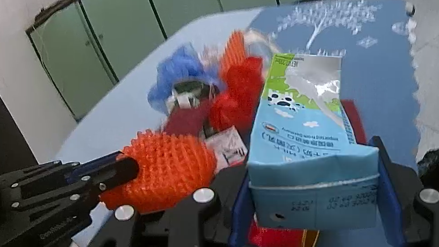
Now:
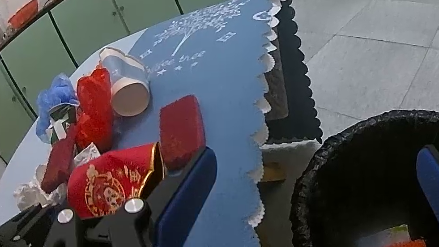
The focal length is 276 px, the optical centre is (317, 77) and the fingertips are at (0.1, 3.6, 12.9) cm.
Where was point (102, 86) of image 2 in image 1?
[258, 75]
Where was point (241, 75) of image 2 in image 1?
[393, 87]
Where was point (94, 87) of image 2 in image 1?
[251, 75]
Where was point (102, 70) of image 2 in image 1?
[259, 58]
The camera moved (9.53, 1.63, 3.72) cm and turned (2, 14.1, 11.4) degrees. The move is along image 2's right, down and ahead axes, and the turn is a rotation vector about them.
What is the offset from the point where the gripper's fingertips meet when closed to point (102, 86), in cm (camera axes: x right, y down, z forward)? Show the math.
Same point in image 1: (258, 75)
Lens distortion: too large to triangulate
Depth ~ 21.0 cm
Right of the camera ~ -21.3 cm
Down from the camera ~ 0.9 cm
From the fingertips = (right, down, depth) - fingertips = (-21.3, 0.9, 21.0) - (0.1, 3.6, 12.9) = (-21.4, -2.7, 8.1) cm
If I closed now, would that point be between the fingertips? no
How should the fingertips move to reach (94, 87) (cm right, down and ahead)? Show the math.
Same point in image 1: (251, 75)
Lens distortion: too large to triangulate
Depth ~ 20.5 cm
Right of the camera ~ -22.1 cm
Down from the camera ~ 1.0 cm
From the fingertips = (right, down, depth) - fingertips = (-22.1, 1.0, 20.5) - (0.1, 3.6, 12.9) = (-22.2, -2.6, 7.6) cm
If I closed now, would that point be between the fingertips? no
